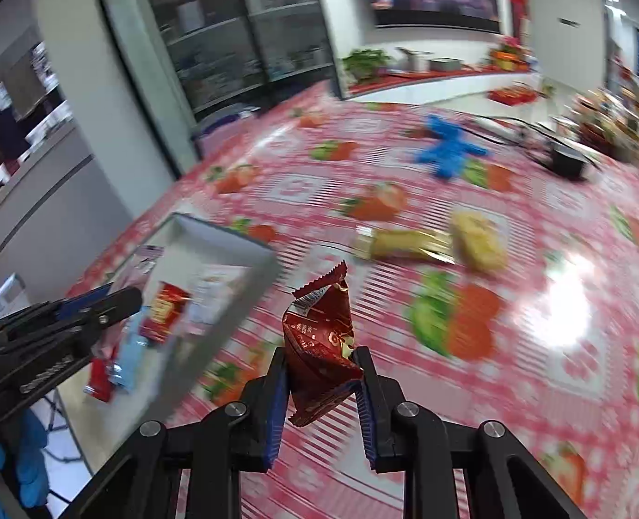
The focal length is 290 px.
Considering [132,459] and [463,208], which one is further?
[463,208]

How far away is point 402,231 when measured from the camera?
272mm

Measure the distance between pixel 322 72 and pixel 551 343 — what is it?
1804mm

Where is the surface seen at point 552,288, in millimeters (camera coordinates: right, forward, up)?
(222, 205, -22)

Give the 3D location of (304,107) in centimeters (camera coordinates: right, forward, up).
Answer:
(-3.5, 56.9, 33.9)

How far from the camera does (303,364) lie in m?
0.099

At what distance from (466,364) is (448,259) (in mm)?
105

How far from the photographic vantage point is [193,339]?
24.5 centimetres

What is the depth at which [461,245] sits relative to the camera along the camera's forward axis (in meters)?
0.263

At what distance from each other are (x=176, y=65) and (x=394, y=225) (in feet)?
5.031

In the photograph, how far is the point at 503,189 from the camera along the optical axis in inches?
12.24

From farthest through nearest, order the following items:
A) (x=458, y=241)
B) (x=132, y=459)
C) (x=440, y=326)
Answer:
(x=458, y=241), (x=440, y=326), (x=132, y=459)

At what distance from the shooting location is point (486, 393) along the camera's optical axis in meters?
0.164

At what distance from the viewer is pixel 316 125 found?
0.564 m

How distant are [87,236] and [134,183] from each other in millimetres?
440

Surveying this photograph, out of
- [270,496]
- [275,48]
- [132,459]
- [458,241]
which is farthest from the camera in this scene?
[275,48]

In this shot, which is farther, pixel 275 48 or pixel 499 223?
pixel 275 48

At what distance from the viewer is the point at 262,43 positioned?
1.220 metres

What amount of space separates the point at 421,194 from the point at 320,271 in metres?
0.165

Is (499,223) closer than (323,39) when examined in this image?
Yes

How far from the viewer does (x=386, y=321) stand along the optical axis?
0.745 ft

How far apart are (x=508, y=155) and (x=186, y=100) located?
1.501 meters

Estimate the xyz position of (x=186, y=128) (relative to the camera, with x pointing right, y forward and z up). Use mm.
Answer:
(-582, 1063, 587)
